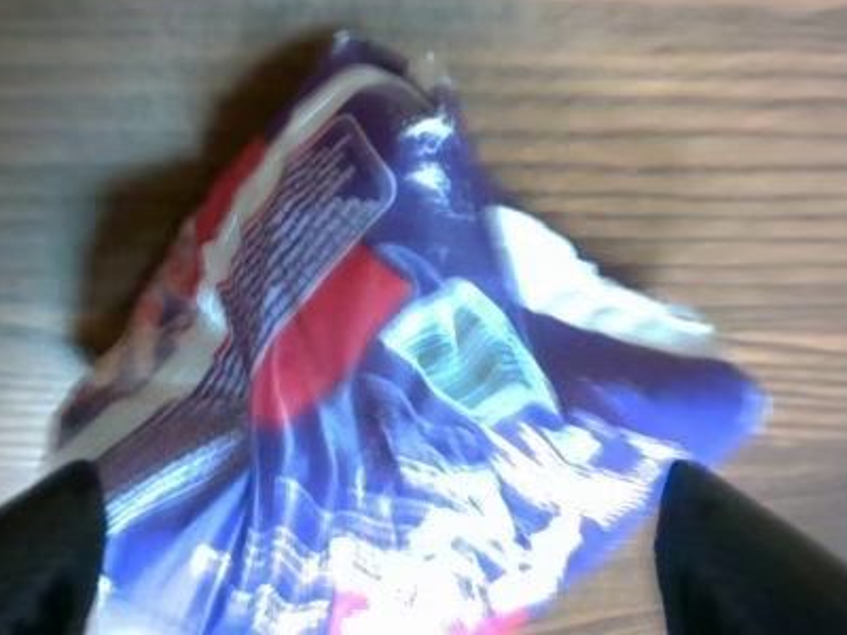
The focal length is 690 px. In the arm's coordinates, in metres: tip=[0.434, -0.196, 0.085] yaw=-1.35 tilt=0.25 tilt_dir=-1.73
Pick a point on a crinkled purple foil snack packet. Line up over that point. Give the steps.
Crinkled purple foil snack packet: at (388, 413)
Where the gripper would land: (329, 373)
Gap right in the picture ≈ 0.010 m
Gap up in the picture ≈ -0.009 m
Picture right, in the arm's axes = (cos(yaw), sin(yaw)) = (cos(-1.35), sin(-1.35)) = (0.219, -0.976)
Picture up, in the arm's axes = (-sin(yaw), cos(yaw)) = (0.976, 0.219)
Move = gap right × picture right + gap up × picture up = 0.010 × (0.219, -0.976) + (-0.009) × (0.976, 0.219) = (-0.007, -0.012) m
Goal = tip + move = (0.434, -0.196) + (-0.007, -0.012) = (0.427, -0.208) m
Distance to move = √((-0.007)² + (-0.012)²) = 0.014 m
Lined up to begin with (within 0.02 m)? 0.014 < 0.02, so yes
